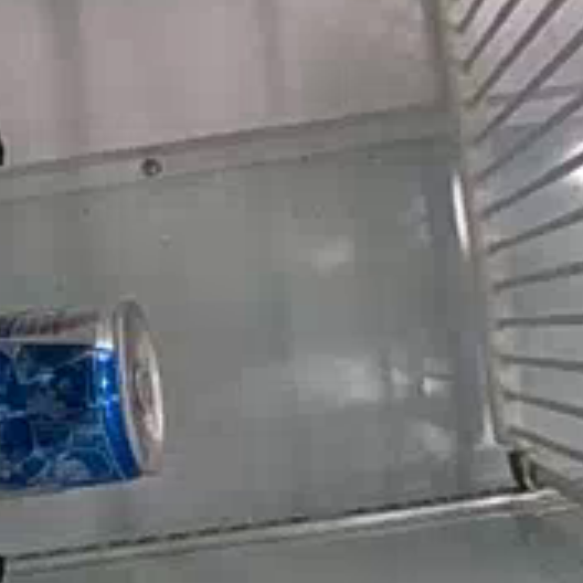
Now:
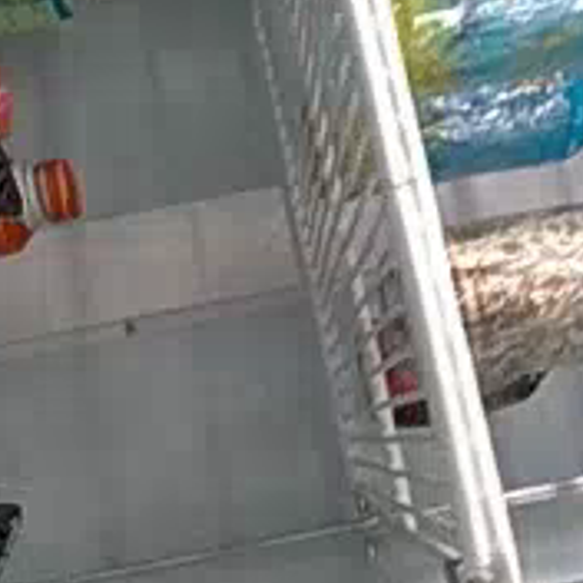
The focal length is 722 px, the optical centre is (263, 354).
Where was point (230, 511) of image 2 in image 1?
[302, 461]
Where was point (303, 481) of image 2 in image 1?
[419, 421]
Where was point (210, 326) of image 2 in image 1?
[283, 166]
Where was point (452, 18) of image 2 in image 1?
out of view
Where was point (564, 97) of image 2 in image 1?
out of view
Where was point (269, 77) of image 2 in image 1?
out of view
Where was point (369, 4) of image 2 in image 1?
out of view
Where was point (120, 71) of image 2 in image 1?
out of view
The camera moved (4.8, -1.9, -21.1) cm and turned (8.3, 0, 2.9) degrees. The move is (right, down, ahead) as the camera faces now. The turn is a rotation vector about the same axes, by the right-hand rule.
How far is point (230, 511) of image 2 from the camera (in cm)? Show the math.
Same point in image 1: (302, 461)
Lens distortion: small
Corrected for the turn = (302, 461) rotated by (-8.3, 0, -2.9) degrees = (312, 569)
Parallax in x = 312 - 230 = 82 px
Pixels from centre = 312 - 263 = 49 px
Depth = (focal length × move right - pixels from centre × move ahead) / parallax = (722 × 4.8 - 49 × (-21.1)) / 82 = (3465.6 - (-1033.9)) / 82 = 4499.5 / 82 = 54.9 cm
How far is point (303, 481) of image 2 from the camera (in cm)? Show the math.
Same point in image 1: (419, 421)
Lens distortion: small
Corrected for the turn = (419, 421) rotated by (-8.3, 0, -2.9) degrees = (429, 520)
Parallax in x = 429 - 303 = 126 px
Pixels from centre = 429 - 263 = 166 px
Depth = (focal length × move right - pixels from centre × move ahead) / parallax = (722 × 4.8 - 166 × (-21.1)) / 126 = (3465.6 - (-3502.6)) / 126 = 6968.2 / 126 = 55.3 cm
